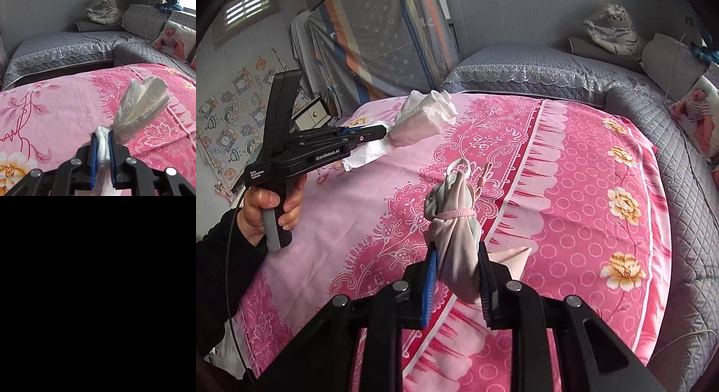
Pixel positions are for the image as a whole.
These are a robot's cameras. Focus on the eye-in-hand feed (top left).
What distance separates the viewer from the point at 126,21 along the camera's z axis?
66.16 inches

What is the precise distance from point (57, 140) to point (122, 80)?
209 millimetres

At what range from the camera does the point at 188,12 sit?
113.2cm

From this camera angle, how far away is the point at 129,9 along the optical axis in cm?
163.3

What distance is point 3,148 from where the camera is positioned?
0.170 meters

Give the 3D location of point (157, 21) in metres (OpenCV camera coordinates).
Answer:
(0.703, -0.946, 1.252)

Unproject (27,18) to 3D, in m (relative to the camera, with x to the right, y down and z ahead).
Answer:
(-0.998, -1.136, 1.375)

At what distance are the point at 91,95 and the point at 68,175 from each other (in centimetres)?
21.8

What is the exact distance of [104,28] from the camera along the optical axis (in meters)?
1.640

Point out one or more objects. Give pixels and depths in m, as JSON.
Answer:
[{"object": "grey quilted sofa", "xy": [68, 49], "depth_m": 0.999}, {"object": "plush tiger", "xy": [104, 10], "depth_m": 1.551}, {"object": "crumpled white paper wad", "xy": [140, 105], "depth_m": 0.133}, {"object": "pink bedspread", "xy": [38, 108], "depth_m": 0.243}]

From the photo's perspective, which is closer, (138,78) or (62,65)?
(138,78)

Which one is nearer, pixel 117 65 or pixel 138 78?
pixel 138 78

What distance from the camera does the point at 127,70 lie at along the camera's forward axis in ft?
1.201

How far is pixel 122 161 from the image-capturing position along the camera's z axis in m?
0.078

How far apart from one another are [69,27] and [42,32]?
410mm

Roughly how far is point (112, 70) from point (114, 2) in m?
1.773

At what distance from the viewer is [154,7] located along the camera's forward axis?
128.7 cm

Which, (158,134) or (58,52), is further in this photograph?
(58,52)
